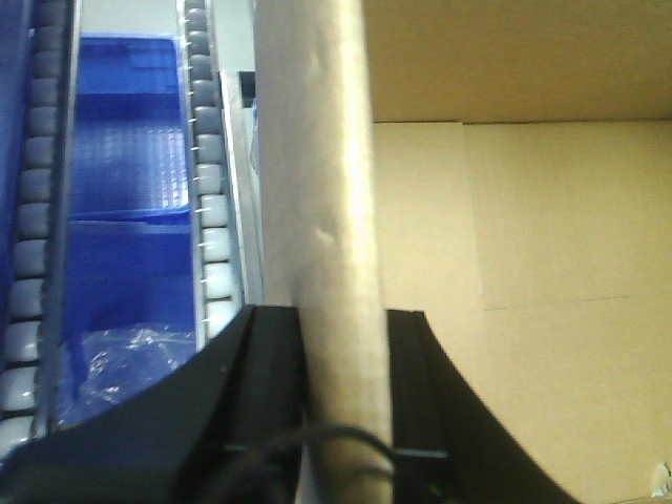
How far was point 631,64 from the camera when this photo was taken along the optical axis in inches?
12.20

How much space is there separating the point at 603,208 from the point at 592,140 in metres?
0.051

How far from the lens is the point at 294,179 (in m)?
0.121

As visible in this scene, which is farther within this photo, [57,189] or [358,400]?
[57,189]

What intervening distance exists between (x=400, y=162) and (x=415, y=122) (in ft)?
0.102

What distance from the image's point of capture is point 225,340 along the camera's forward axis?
0.099 meters

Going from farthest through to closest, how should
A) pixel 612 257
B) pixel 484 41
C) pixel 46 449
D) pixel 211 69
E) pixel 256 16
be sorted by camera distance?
pixel 211 69 → pixel 612 257 → pixel 484 41 → pixel 256 16 → pixel 46 449

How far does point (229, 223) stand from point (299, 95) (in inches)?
14.73

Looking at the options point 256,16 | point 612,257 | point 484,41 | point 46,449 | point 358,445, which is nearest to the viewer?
point 46,449

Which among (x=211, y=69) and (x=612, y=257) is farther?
(x=211, y=69)

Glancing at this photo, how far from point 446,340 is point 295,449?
251 millimetres

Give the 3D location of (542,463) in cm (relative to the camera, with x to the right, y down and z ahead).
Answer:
(13.5, 14.6, 32.1)

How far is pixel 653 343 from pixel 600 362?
0.047 meters

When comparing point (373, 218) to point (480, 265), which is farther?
point (480, 265)

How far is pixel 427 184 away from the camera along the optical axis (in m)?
0.343

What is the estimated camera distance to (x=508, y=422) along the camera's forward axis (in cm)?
32.5

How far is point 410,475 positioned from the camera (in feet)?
0.243

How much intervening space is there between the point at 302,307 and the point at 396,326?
20 millimetres

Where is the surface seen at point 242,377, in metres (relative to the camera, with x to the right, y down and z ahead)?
(-0.014, 0.026, 0.091)

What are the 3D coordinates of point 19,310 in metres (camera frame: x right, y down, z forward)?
(-0.241, 0.066, 0.415)

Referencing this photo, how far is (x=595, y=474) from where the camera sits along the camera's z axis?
32.7 centimetres

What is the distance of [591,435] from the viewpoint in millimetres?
333

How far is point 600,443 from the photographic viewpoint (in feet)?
1.091
